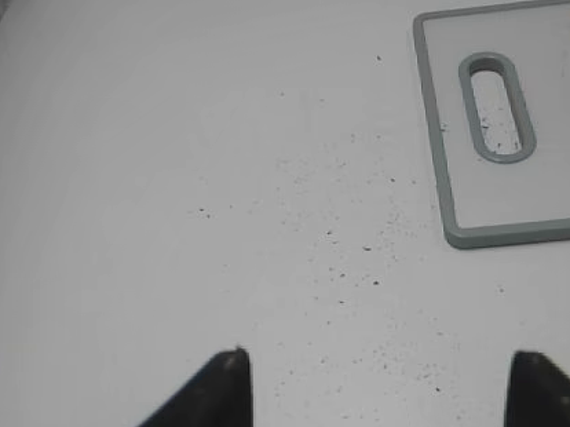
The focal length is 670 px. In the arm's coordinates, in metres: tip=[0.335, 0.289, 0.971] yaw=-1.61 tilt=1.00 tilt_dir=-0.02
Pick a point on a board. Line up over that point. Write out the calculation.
Board: at (569, 226)
Going straight down, the gripper lands: below the picture
Gap right in the picture ≈ 0.108 m
Gap up in the picture ≈ 0.188 m
Picture right, in the arm's axes = (cos(yaw), sin(yaw)) = (cos(-1.61), sin(-1.61)) = (-0.039, -0.999)
Picture up, in the arm's axes = (-sin(yaw), cos(yaw)) = (0.999, -0.039)
Move = gap right * picture right + gap up * picture up = 0.108 * (-0.039, -0.999) + 0.188 * (0.999, -0.039) = (0.184, -0.115) m
New position = tip + move = (0.335, 0.289) + (0.184, -0.115) = (0.519, 0.174) m
Distance to move = sqrt(0.184^2 + (-0.115)^2) = 0.217 m
Lined up already (within 0.02 m)? 0.217 >= 0.02, so no
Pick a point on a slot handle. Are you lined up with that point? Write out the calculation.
Slot handle: at (496, 105)
Going straight down, the gripper lands: below the picture
Gap right in the picture ≈ 0.079 m
Gap up in the picture ≈ 0.300 m
Picture right, in the arm's axes = (cos(yaw), sin(yaw)) = (cos(-1.61), sin(-1.61)) = (-0.039, -0.999)
Picture up, in the arm's axes = (-sin(yaw), cos(yaw)) = (0.999, -0.039)
Move = gap right * picture right + gap up * picture up = 0.079 * (-0.039, -0.999) + 0.300 * (0.999, -0.039) = (0.297, -0.091) m
New position = tip + move = (0.335, 0.289) + (0.297, -0.091) = (0.632, 0.198) m
Distance to move = sqrt(0.297^2 + (-0.091)^2) = 0.311 m
Lined up (within 0.02 m)? 0.311 >= 0.02, so no
